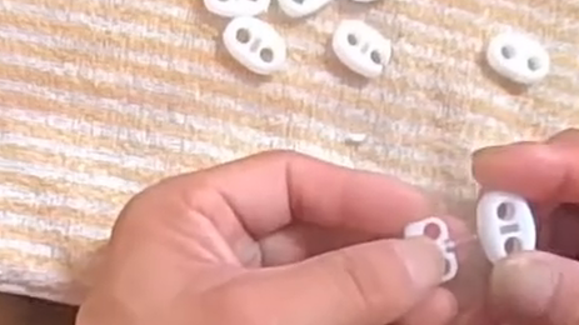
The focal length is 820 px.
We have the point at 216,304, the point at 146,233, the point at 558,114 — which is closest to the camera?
the point at 216,304

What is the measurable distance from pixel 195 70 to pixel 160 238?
77 mm

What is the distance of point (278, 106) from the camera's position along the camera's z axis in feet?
0.929

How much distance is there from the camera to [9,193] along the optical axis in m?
0.265

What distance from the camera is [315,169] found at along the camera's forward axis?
239 millimetres

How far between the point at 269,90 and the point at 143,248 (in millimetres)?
86

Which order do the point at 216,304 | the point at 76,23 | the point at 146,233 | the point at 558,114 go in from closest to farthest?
the point at 216,304 < the point at 146,233 < the point at 76,23 < the point at 558,114

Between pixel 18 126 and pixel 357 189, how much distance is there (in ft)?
0.373

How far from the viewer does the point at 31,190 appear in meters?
0.266

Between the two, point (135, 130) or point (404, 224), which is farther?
point (135, 130)

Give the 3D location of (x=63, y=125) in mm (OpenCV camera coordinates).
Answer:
(-75, -12, 268)

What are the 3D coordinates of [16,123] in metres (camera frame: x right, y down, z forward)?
(-0.090, -0.013, 0.265)

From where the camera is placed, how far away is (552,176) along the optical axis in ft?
0.776

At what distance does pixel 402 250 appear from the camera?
8.94 inches

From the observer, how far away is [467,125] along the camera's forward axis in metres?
0.295

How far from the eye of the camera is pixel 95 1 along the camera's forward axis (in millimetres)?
270

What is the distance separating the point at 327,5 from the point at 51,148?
4.14 inches

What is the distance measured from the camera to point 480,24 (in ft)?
0.981

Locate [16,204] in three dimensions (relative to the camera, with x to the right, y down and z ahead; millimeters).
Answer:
(-90, 14, 266)

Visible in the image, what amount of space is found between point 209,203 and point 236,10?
0.253ft

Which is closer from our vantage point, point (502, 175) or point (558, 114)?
point (502, 175)

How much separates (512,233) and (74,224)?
0.136 metres
